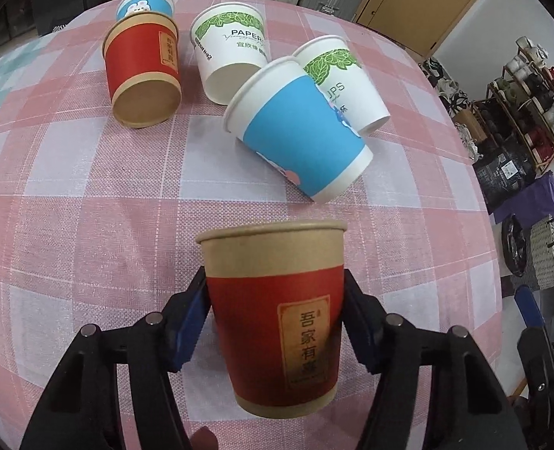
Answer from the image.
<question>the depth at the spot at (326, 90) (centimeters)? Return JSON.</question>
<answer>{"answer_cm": 16.1}</answer>
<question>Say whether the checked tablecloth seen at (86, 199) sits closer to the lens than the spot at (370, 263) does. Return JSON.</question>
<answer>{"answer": true}</answer>
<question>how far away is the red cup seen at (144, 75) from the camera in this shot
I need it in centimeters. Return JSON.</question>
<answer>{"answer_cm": 11.6}</answer>
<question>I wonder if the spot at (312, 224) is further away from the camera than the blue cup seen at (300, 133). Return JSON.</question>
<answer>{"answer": false}</answer>
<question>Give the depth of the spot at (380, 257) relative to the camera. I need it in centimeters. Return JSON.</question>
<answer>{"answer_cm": 18.1}</answer>
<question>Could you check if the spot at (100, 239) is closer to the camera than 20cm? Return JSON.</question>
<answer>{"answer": true}</answer>
